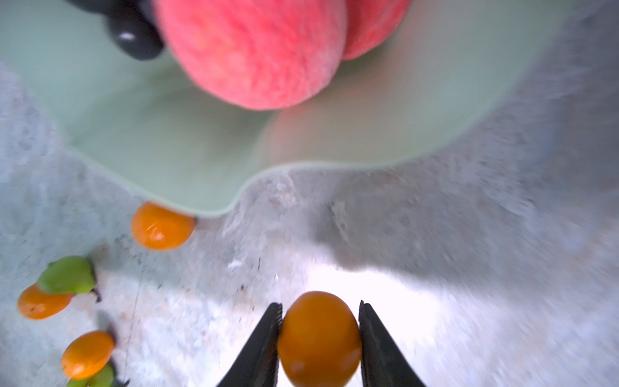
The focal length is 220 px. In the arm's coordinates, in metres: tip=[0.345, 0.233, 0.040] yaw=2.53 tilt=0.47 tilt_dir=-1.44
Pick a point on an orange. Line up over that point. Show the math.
Orange: at (320, 338)
Spot straight below the gripper: (315, 315)
Error right in the picture: about 0.008 m
Error up in the picture: about 0.006 m (measured in the arm's xy plane; from this camera angle, the point appears below the landing spot)
Picture right, in the arm's axes = (cos(yaw), sin(yaw)) = (cos(2.53), sin(2.53)) = (-0.819, 0.574)
Picture up, in the arm's axes = (-sin(yaw), cos(yaw)) = (-0.574, -0.819)
Move = error right * picture right + error up * picture up = 0.008 * (-0.819, 0.574) + 0.006 * (-0.574, -0.819) = (-0.010, 0.000) m
New position = tip + move = (0.345, 0.233) + (-0.010, 0.000) = (0.335, 0.233) m
Length of the move = sqrt((-0.010)^2 + 0.000^2) = 0.010 m
Lined up before moving (within 0.02 m)? 0.010 < 0.02, so yes
